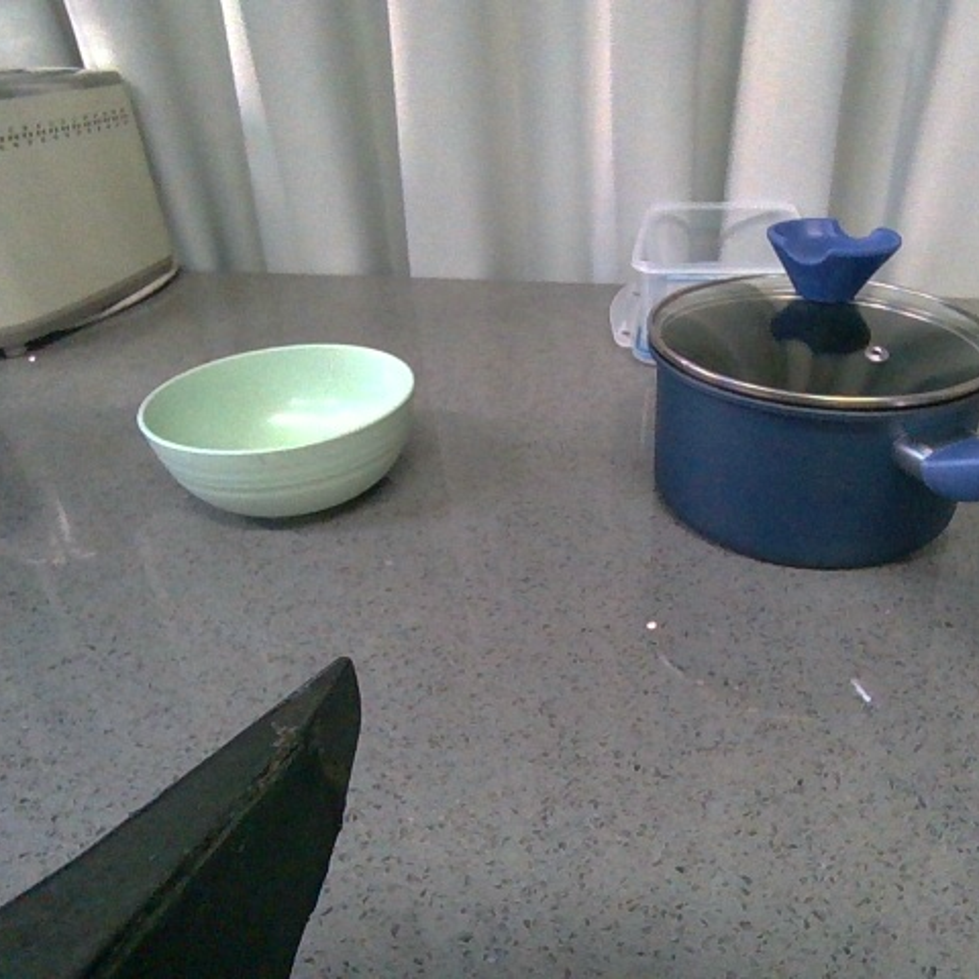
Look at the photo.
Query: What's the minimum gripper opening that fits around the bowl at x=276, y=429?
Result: about 12 cm
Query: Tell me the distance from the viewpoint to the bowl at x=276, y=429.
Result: about 46 cm
